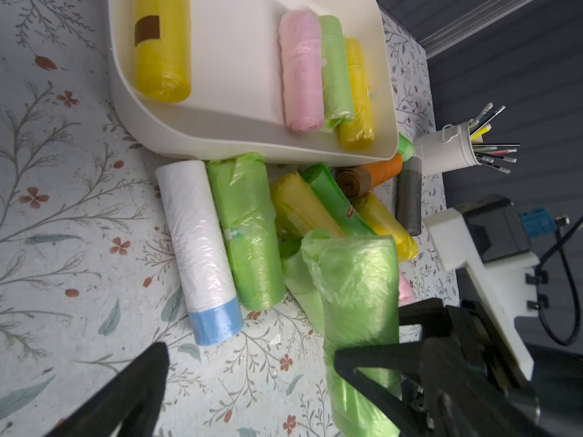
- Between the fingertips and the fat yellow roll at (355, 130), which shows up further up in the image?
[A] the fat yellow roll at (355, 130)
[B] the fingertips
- A
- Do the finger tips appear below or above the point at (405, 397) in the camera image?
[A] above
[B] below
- A
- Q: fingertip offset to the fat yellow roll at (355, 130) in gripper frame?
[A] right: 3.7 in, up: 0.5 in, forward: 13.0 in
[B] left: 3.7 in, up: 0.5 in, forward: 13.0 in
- A
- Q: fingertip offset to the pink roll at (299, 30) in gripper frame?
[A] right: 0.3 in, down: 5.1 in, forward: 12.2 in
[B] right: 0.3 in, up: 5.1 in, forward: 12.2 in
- B
